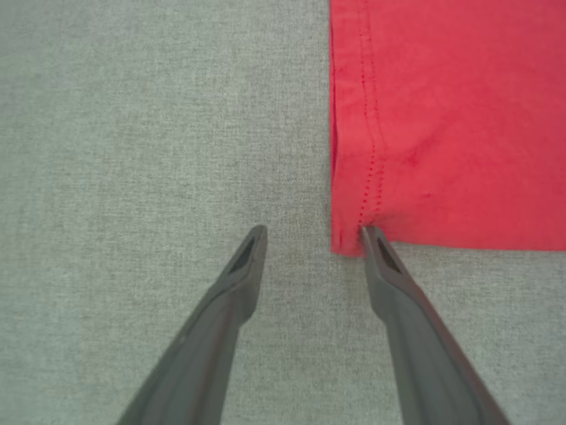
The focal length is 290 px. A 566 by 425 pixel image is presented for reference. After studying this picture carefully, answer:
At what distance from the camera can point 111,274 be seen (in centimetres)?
12.5

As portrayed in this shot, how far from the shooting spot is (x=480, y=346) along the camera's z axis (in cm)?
10.4

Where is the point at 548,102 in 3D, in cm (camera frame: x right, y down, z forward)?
(11.2, -4.6, 10.7)

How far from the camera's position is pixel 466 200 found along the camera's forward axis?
107mm

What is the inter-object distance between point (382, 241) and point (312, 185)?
38mm

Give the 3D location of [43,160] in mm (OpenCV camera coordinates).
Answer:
(-110, -24, 138)

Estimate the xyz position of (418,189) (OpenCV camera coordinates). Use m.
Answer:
(0.053, -0.009, 0.108)

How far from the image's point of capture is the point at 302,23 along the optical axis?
13.2 centimetres

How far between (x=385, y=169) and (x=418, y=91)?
0.040 meters

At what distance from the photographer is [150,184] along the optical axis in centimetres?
12.8

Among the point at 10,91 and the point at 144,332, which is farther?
the point at 10,91

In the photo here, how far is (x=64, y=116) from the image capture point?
0.141 meters

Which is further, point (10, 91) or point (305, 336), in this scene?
point (10, 91)

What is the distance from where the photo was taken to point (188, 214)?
0.124 meters

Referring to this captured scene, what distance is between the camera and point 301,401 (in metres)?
0.111

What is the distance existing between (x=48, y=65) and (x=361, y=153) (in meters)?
0.167

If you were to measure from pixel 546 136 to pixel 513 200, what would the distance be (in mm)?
32

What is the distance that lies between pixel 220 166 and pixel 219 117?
2.3cm

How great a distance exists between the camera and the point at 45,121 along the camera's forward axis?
143mm

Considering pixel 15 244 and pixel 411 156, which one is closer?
pixel 411 156

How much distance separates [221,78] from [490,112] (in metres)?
0.118
